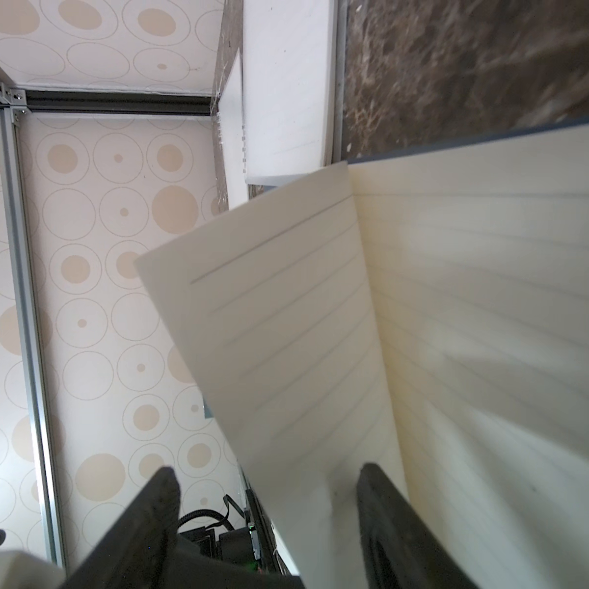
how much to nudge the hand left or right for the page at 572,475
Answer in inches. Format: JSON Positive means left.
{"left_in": -2.6}
